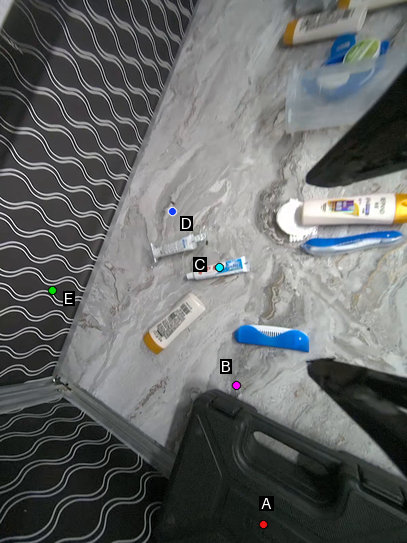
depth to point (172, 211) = 48.1 centimeters
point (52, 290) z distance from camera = 48.3 centimeters
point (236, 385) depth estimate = 34.4 centimeters
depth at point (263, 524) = 23.9 centimeters
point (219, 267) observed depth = 39.5 centimeters
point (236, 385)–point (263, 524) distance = 14.1 centimeters
